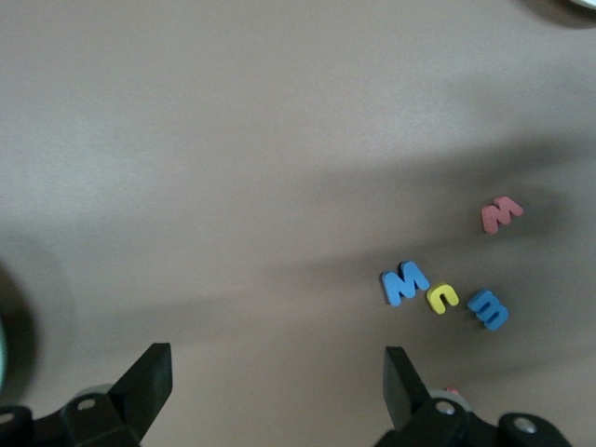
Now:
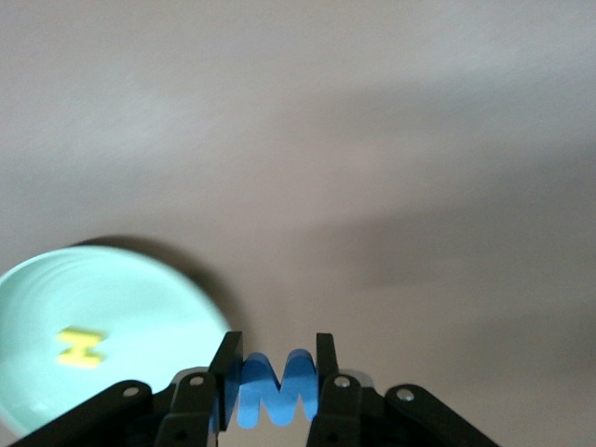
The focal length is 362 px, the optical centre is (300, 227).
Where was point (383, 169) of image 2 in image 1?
[151, 158]
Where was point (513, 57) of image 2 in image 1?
[256, 64]
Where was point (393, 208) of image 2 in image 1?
[165, 194]
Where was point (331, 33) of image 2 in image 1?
[93, 39]
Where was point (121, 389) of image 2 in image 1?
on the gripper
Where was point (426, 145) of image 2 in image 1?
[189, 138]
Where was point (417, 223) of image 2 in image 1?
[189, 210]
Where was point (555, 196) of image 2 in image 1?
[314, 185]
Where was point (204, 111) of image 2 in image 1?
out of view
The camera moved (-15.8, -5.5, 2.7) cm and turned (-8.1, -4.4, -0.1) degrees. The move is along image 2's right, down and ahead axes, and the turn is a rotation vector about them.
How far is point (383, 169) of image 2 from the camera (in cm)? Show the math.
Same point in image 1: (151, 158)
Lens distortion: small
Corrected for the turn = (151, 158) rotated by (8.1, 4.4, 0.1) degrees = (178, 106)
Parallax in x = 178 - 383 = -205 px
Pixels from centre = 178 - 300 = -122 px
Depth = (focal length · move right - pixels from centre · move ahead) / parallax = (362 · (-15.8) - (-122) · 2.7) / (-205) = (-5719.6 - (-329.4)) / (-205) = -5390.2 / (-205) = 26.3 cm
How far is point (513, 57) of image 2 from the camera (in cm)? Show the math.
Same point in image 1: (256, 64)
Lens distortion: small
Corrected for the turn = (256, 64) rotated by (8.1, 4.4, 0.1) degrees = (282, -1)
Parallax in x = 282 - 513 = -231 px
Pixels from centre = 282 - 300 = -18 px
Depth = (focal length · move right - pixels from centre · move ahead) / parallax = (362 · (-15.8) - (-18) · 2.7) / (-231) = (-5719.6 - (-48.6)) / (-231) = -5671 / (-231) = 24.5 cm
